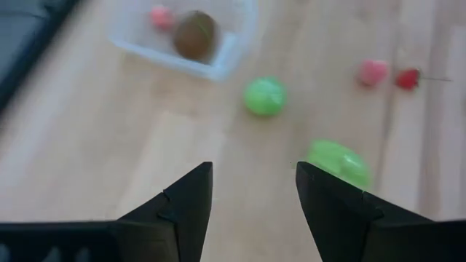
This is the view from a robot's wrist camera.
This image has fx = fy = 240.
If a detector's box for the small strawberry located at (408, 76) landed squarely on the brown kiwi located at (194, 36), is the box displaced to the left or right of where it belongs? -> left
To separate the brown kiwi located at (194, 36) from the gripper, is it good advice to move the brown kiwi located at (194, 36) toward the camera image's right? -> no
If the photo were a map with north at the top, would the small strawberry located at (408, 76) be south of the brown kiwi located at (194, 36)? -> yes
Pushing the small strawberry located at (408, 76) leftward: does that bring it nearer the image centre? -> yes
